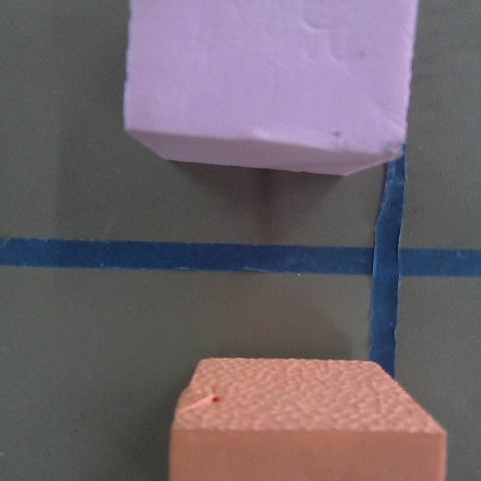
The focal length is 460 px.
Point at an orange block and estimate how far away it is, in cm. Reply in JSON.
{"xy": [258, 420], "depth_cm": 10.1}
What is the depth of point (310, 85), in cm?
10.0
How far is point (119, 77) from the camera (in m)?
0.153
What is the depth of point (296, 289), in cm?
16.1
